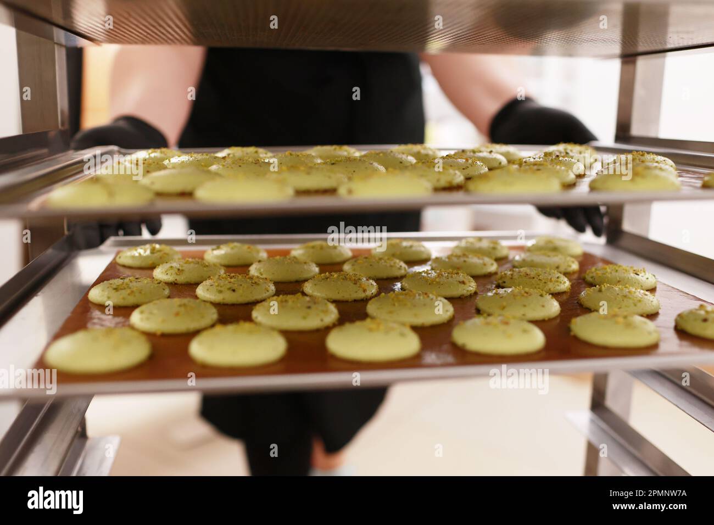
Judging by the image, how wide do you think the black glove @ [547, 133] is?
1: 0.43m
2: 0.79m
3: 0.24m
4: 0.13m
4
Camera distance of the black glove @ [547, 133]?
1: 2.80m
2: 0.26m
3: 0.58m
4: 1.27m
4
